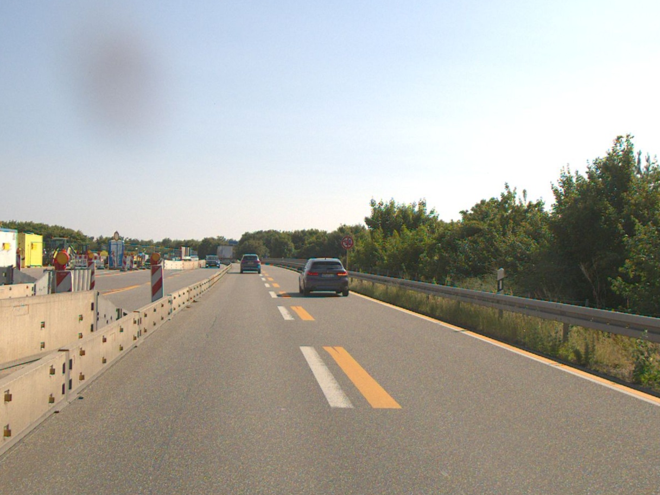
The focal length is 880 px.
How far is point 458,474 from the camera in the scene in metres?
6.40

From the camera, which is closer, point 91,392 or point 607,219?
point 91,392

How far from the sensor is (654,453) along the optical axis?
23.7 ft

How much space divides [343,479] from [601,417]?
3.69 metres

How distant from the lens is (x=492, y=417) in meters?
8.65

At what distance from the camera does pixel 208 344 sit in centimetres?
1487

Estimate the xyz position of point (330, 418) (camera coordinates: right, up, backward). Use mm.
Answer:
(4, -1558, -8369)

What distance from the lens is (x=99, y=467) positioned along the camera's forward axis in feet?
20.9

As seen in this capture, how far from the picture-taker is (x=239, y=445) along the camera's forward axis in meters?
7.17

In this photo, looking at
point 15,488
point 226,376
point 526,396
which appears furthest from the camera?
point 226,376

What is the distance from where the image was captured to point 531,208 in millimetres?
38594

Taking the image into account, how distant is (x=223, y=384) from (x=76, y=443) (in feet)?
11.0

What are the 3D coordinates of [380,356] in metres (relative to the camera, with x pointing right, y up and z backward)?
(0.79, -1.64, -13.83)

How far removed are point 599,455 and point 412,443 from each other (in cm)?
147

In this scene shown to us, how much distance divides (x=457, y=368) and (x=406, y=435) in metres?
4.77

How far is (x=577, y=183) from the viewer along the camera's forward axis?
28.7m

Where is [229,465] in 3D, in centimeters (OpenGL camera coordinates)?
(-74, -154, -643)

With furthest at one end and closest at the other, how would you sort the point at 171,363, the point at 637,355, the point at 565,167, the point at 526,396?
the point at 565,167 > the point at 637,355 > the point at 171,363 > the point at 526,396

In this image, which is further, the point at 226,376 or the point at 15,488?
the point at 226,376

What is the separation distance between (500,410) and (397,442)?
2.09 meters

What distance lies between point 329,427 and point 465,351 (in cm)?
709

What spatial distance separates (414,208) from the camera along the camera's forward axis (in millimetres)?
70744

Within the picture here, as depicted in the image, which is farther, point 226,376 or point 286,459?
point 226,376
